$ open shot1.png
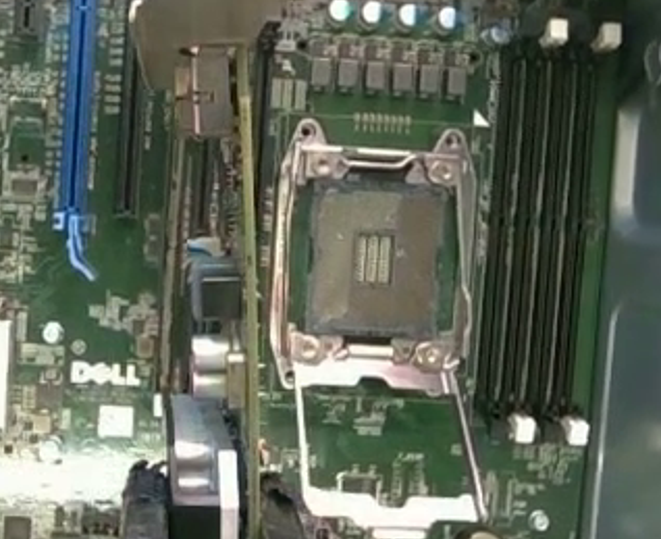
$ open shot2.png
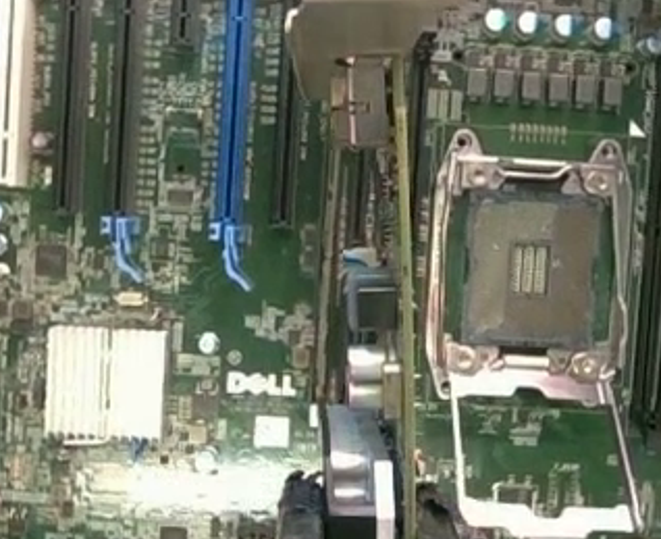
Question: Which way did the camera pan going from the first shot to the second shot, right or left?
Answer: left

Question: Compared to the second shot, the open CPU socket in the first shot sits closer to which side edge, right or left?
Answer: left

